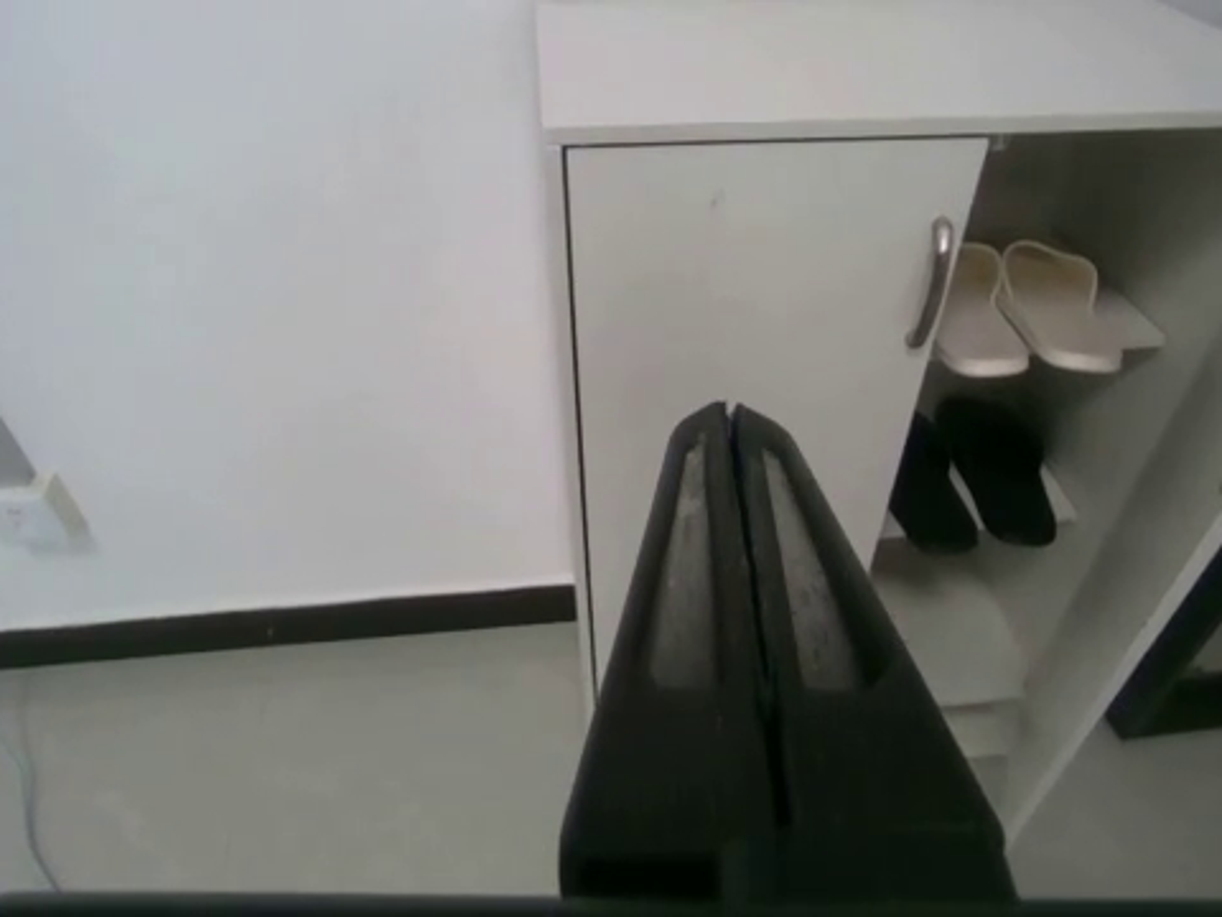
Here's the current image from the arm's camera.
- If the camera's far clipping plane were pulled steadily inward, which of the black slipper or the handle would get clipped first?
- the black slipper
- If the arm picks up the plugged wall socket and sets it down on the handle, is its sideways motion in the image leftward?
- no
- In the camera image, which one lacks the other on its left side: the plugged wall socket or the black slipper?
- the plugged wall socket
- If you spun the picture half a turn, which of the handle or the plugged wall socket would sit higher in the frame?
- the plugged wall socket
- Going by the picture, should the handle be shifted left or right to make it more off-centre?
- right
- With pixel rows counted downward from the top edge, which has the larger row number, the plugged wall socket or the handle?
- the plugged wall socket
